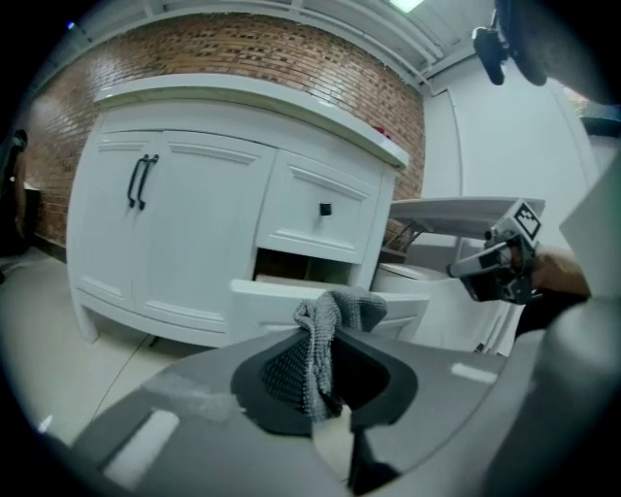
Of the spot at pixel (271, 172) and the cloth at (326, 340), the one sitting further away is the spot at pixel (271, 172).
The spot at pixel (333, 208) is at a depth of 0.351 meters.
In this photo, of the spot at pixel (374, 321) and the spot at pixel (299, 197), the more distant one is the spot at pixel (299, 197).
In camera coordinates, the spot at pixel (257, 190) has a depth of 0.288 meters.
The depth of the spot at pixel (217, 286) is 0.291 meters.
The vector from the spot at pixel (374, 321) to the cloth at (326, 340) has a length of 0.060 meters.
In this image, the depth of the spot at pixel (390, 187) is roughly 0.392 meters.
